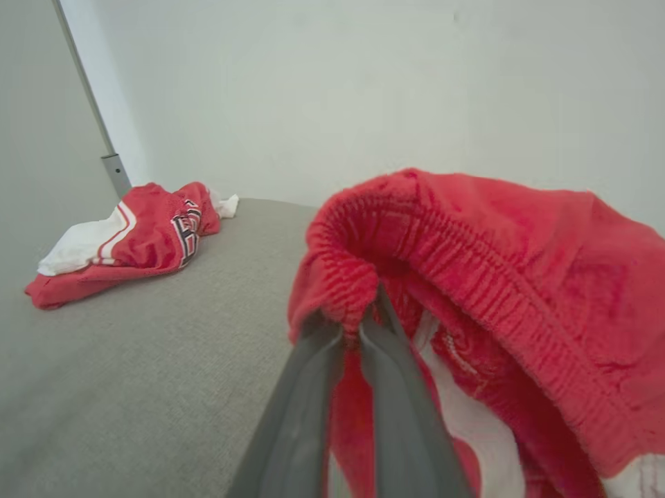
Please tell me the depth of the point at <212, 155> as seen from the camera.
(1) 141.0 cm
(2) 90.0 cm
2
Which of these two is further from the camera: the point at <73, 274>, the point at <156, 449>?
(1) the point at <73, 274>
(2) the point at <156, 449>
1
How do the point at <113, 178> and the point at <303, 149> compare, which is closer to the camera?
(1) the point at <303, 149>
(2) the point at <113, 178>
1
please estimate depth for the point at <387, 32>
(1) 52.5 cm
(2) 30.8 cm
1
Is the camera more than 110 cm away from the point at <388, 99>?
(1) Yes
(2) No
2
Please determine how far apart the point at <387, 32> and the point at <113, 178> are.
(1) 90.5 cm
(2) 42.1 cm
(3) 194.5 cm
1
